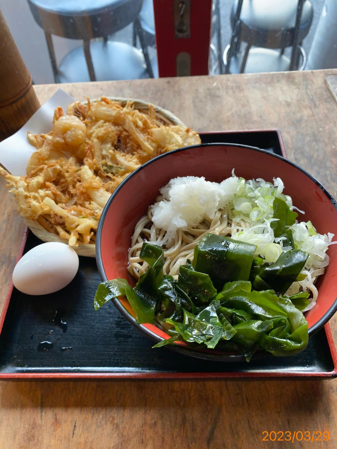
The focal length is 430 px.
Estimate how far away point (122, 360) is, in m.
0.341
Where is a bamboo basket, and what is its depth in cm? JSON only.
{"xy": [91, 247], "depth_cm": 39.4}
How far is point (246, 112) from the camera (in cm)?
52.3
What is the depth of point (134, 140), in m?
0.466
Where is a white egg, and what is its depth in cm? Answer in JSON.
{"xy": [45, 269], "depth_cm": 36.4}
